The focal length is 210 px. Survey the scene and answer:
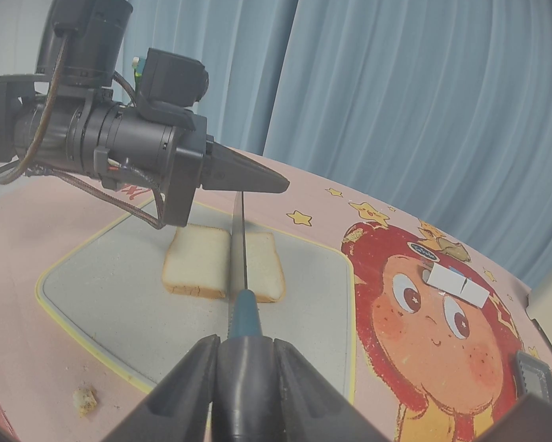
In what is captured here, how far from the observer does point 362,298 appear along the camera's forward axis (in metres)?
0.190

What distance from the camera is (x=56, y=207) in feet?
0.574

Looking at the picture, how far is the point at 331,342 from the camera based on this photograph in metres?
0.139

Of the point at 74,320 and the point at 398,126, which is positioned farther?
the point at 398,126

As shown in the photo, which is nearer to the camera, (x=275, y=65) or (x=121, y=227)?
(x=121, y=227)

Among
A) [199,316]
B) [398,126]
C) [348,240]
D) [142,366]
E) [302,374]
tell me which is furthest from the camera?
[398,126]

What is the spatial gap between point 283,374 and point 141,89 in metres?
0.157

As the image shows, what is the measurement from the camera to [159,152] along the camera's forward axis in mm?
109

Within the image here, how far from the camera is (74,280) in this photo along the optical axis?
0.115 metres

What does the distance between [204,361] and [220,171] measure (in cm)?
11.9

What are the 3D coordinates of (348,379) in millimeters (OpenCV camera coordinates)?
(54, 108, 118)

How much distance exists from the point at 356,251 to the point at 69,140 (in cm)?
30.1

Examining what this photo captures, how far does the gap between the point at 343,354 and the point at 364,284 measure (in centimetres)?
9.1

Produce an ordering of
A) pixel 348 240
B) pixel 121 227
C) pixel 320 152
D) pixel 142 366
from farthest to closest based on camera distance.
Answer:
pixel 320 152 → pixel 348 240 → pixel 121 227 → pixel 142 366

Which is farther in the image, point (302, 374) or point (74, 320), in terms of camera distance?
point (74, 320)

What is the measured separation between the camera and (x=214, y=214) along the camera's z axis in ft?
0.782

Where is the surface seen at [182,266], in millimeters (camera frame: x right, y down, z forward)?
(-73, 36, 148)

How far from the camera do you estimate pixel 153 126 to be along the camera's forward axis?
4.18 inches

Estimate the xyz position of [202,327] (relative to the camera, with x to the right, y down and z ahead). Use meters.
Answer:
(-0.049, 0.073, 0.124)

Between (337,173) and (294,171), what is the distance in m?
0.551

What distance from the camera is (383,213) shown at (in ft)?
1.284

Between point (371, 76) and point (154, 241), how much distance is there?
0.957 metres

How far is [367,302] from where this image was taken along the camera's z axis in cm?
18.8
